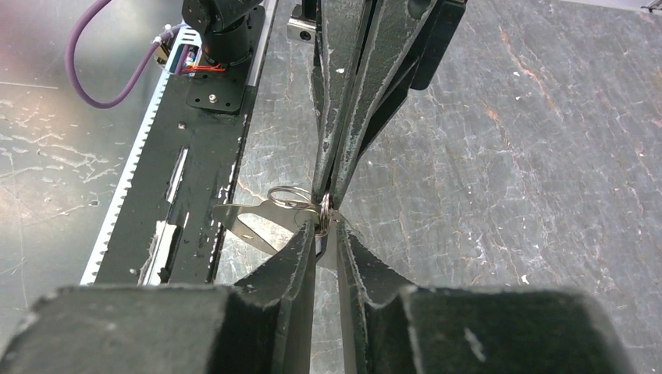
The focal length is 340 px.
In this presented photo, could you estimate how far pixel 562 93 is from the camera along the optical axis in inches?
19.98

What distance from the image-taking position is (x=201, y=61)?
1.507 ft

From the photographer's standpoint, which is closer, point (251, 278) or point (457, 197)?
point (251, 278)

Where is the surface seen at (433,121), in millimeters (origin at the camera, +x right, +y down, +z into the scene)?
(144, -92, 467)

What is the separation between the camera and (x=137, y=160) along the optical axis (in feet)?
1.327

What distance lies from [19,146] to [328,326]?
0.419 m

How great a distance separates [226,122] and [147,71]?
0.139 metres

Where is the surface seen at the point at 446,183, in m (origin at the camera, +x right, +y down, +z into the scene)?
(0.150, -0.006, 0.430)

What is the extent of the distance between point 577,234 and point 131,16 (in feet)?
2.241

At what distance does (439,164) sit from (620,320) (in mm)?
267

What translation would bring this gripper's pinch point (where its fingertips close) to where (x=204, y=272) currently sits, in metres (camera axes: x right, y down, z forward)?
(-0.134, 0.074, 0.214)

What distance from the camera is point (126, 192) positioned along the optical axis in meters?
0.388

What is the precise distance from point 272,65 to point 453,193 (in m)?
0.306

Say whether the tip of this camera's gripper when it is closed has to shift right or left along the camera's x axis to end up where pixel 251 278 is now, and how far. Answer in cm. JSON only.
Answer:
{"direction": "left", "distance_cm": 1.8}

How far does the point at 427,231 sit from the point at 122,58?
469 millimetres

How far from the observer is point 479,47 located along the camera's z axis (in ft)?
1.743

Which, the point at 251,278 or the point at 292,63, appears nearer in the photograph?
the point at 251,278

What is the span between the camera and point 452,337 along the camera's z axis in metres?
0.031

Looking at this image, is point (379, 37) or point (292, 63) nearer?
point (379, 37)

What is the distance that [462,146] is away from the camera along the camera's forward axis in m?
0.455

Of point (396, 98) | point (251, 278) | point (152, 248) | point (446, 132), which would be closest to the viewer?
point (251, 278)

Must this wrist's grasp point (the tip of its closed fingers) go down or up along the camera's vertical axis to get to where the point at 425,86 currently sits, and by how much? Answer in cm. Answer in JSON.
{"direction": "up", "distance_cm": 7.0}

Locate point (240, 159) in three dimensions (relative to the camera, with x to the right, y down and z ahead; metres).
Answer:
(-0.110, -0.036, 0.421)

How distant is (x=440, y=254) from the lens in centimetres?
39.3

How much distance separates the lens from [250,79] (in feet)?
1.529

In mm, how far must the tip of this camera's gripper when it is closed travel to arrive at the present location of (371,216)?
260

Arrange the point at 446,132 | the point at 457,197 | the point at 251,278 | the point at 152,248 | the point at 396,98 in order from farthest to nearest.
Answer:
the point at 446,132
the point at 457,197
the point at 152,248
the point at 396,98
the point at 251,278
